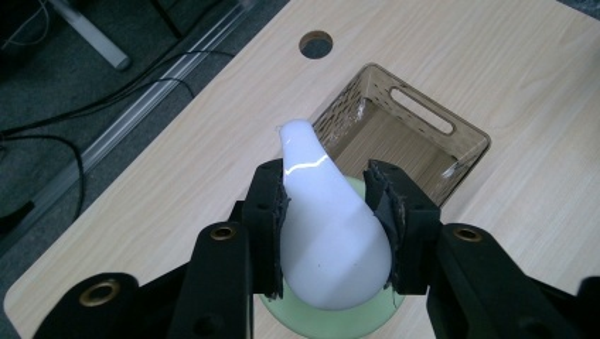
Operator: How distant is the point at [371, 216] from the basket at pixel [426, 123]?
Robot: Just about 30.5cm.
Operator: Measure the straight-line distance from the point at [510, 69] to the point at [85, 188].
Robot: Around 129.9cm, point to point.
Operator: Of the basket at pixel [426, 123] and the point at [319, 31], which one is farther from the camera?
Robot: The point at [319, 31] sits farther back.
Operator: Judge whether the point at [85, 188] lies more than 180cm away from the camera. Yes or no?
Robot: No.
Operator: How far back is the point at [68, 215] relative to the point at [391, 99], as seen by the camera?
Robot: Close to 72.7cm.
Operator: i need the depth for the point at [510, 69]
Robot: Approximately 40.2cm.
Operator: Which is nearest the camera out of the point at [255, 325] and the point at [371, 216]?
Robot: Looks like the point at [371, 216].
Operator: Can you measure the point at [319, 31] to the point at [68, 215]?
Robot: My estimate is 114.4cm.
